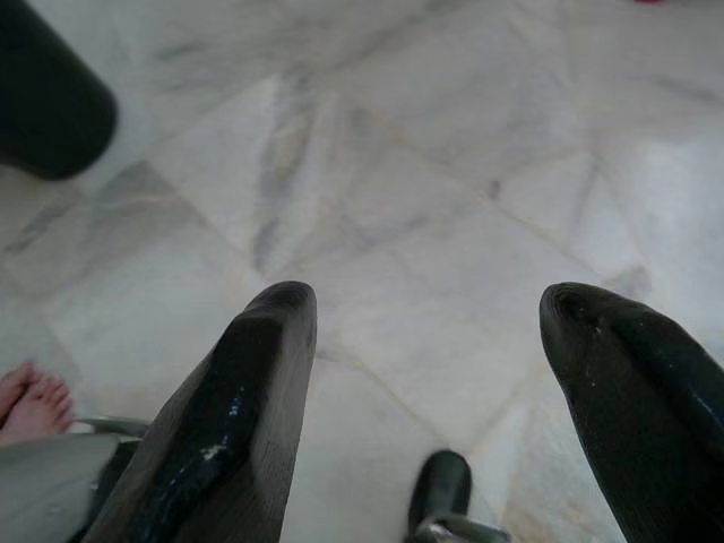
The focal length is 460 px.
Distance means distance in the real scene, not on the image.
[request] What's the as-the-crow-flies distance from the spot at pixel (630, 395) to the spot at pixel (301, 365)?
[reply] 0.053 m
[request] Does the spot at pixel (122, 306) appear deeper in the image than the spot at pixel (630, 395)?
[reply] yes
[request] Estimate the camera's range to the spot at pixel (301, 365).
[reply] 0.084 m
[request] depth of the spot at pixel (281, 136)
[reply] 0.817 m
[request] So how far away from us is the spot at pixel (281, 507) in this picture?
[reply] 0.075 m
